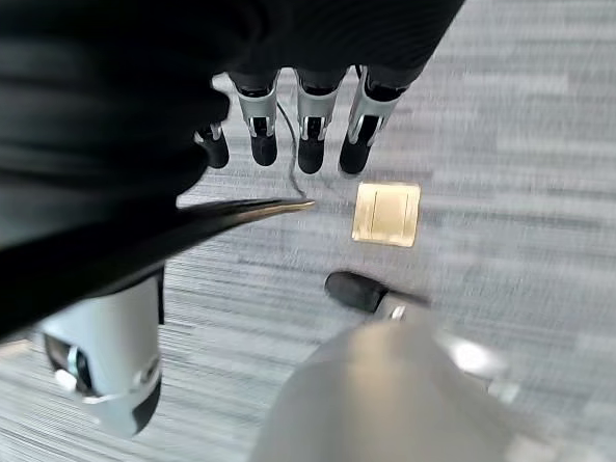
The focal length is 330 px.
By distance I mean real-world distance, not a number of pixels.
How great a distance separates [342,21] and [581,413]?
73.6 centimetres

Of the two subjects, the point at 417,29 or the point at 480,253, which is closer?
the point at 417,29

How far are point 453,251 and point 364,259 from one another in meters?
0.154

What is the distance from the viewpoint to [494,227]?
1.973 feet

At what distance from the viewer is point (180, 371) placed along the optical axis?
708mm

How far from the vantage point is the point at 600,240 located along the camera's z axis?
0.576 m

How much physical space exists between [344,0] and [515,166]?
0.641m

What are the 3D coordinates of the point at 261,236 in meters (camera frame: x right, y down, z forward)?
(-0.099, 0.011, 0.681)

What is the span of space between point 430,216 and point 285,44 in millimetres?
588

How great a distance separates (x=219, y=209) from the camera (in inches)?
3.73

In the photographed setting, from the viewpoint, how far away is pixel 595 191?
58.2cm

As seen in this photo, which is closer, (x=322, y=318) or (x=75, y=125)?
(x=75, y=125)

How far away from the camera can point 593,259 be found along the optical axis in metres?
0.576

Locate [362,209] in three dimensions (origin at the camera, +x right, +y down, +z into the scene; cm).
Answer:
(10.1, -4.1, 63.6)

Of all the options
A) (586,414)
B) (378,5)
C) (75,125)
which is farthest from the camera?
(586,414)

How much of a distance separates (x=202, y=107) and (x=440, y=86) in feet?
2.240

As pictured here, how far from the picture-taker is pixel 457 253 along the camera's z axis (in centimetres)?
60.8

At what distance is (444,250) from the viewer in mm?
612

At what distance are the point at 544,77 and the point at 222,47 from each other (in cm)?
72.7

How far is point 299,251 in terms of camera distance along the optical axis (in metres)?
0.662

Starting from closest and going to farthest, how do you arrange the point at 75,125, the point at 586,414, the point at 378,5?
the point at 75,125 → the point at 378,5 → the point at 586,414

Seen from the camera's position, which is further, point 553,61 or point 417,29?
point 553,61

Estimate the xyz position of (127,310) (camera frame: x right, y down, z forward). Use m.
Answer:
(-0.037, 0.016, 0.064)
